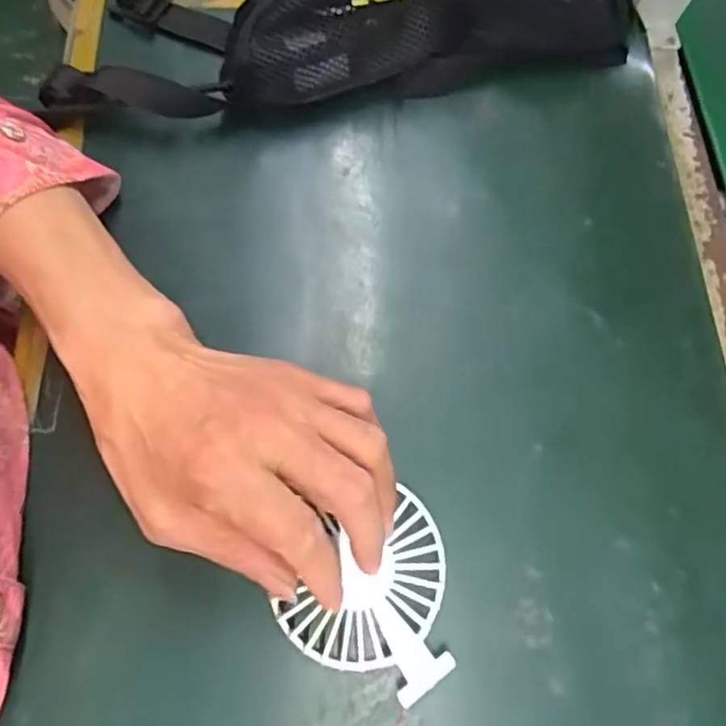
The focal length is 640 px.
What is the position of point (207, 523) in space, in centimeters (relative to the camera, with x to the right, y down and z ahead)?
(-6.4, 6.3, 27.9)

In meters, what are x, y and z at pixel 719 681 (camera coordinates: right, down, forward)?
(0.172, 0.150, 0.333)

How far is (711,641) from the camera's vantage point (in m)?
0.337

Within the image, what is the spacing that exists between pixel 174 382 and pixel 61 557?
5.39 inches

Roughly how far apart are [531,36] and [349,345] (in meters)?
0.243

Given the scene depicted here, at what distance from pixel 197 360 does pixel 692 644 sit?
278 millimetres

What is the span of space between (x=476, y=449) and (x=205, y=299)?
0.585 ft

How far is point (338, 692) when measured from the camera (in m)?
0.334

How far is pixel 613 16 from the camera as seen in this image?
39.8cm

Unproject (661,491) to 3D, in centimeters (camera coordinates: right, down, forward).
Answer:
(16.2, 6.6, 35.6)

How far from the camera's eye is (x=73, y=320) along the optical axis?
29.2 centimetres

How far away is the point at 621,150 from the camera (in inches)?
15.82

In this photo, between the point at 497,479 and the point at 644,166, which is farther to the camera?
the point at 644,166

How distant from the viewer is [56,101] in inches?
15.77

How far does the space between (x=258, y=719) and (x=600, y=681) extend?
165 mm

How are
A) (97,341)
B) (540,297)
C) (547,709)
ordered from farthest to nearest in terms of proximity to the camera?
(540,297)
(547,709)
(97,341)

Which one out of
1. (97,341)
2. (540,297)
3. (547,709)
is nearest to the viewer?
(97,341)

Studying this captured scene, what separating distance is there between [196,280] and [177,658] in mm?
197

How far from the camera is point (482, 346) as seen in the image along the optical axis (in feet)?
1.228

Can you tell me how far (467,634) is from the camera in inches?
13.43

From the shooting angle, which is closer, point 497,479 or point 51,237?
point 51,237

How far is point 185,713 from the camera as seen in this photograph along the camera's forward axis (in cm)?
33.8

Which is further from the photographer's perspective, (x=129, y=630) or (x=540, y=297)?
(x=540, y=297)
